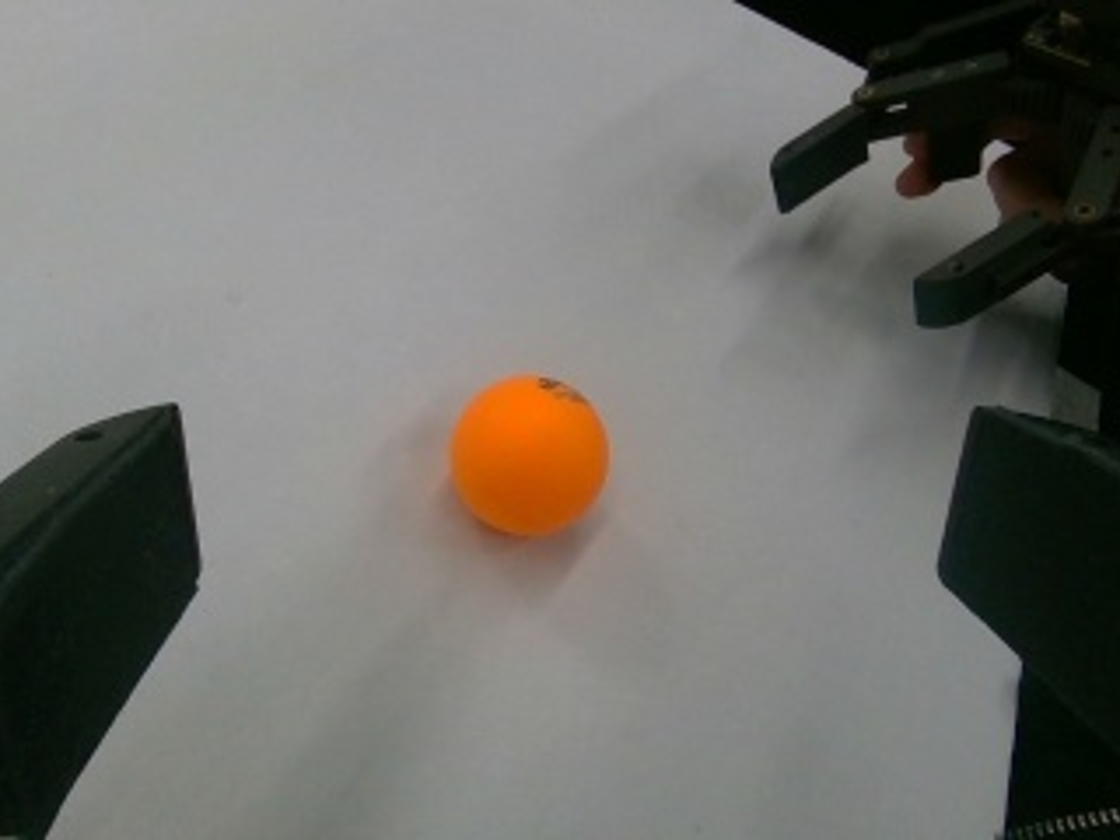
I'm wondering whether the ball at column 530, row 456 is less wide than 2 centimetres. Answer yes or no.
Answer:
No
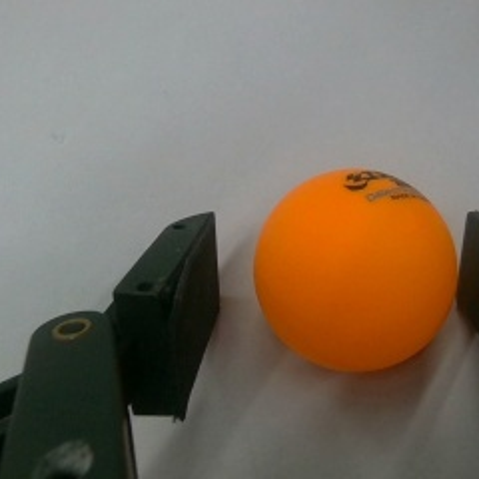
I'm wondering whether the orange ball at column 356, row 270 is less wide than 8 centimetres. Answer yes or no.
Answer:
Yes
